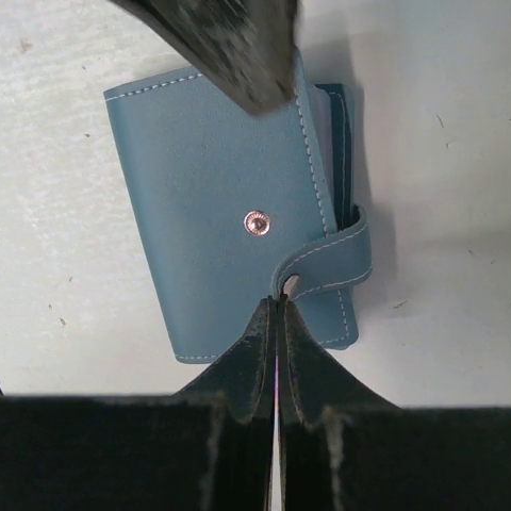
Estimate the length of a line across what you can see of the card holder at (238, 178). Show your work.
Actual size ≈ 7.5 cm
Edge pixels: (137, 225), (351, 197)
Size in the image = sqrt((351 - 137)^2 + (225 - 197)^2) = 216 px
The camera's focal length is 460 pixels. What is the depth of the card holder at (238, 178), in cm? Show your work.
Distance = focal length * actual size / size in the image = 460 * 7.5 / 216 = 16.0 cm
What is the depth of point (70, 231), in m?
0.193
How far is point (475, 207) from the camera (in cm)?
16.0
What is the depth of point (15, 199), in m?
0.191
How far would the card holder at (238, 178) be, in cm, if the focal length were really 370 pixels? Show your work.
Distance = focal length * actual size / size in the image = 370 * 7.5 / 216 = 12.8 cm
